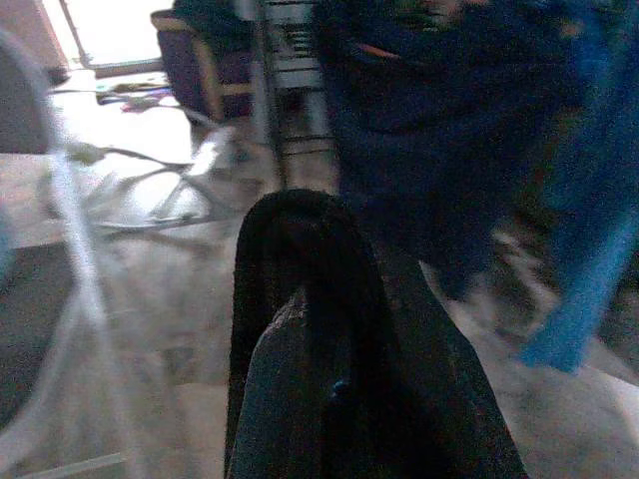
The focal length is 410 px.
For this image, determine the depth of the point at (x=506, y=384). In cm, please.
83.7 centimetres
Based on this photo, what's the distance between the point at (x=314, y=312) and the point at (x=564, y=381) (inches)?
38.3 inches
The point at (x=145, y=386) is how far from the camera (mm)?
845 millimetres
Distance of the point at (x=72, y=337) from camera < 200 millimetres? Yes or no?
No
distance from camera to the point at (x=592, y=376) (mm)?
848 millimetres
